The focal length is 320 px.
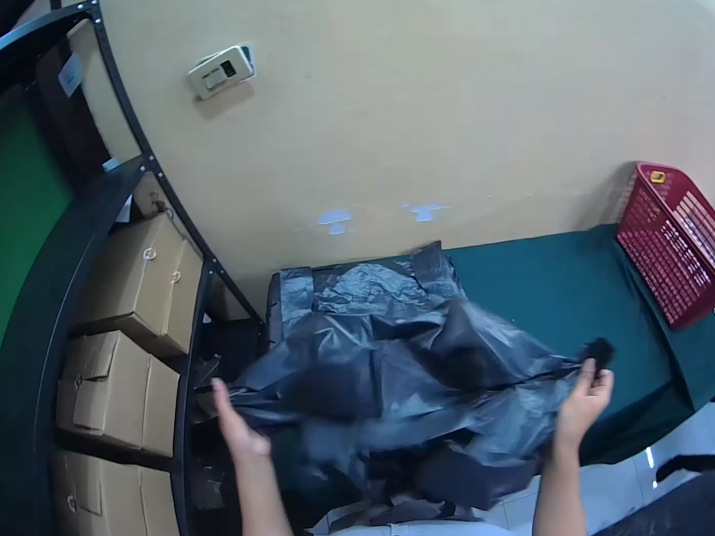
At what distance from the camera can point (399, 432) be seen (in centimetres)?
32.2

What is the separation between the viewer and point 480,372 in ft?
1.11

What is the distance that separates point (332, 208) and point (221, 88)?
0.44 metres

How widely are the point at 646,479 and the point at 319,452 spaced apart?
2.68 m

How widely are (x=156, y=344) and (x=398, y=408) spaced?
21.52 inches

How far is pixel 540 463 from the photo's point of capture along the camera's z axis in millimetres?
311

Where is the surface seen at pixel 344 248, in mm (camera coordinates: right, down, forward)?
(-40, -57, 943)

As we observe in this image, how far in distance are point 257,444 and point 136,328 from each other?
37.2 centimetres

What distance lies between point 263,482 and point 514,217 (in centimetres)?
91.9

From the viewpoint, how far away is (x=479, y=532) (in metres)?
0.26

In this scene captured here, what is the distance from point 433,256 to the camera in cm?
93.7

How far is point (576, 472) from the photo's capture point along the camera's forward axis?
279 mm

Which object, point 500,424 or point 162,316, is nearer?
point 500,424

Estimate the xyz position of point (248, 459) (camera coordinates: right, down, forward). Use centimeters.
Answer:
(-15.2, 24.7, 34.0)

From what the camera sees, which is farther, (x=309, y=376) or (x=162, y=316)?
(x=162, y=316)

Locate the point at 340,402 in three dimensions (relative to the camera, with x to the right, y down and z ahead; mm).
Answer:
(-23, 157, 345)

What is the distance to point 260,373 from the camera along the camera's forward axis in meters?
0.40

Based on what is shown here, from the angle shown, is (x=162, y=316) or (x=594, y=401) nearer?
(x=594, y=401)

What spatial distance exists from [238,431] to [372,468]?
182mm

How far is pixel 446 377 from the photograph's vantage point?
0.34 meters

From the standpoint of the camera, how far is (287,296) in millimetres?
877
